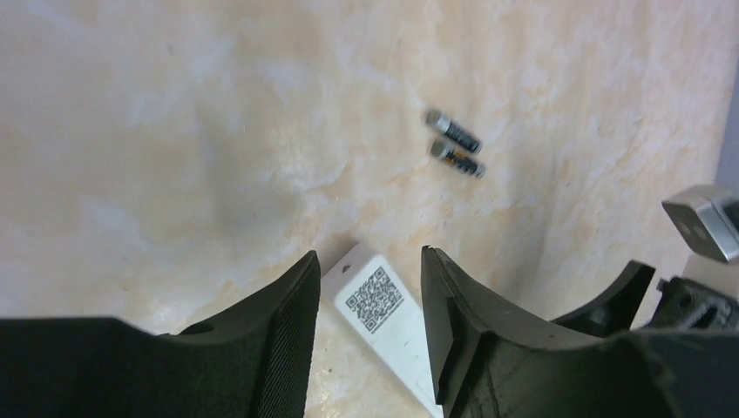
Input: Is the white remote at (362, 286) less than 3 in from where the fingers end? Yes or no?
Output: Yes
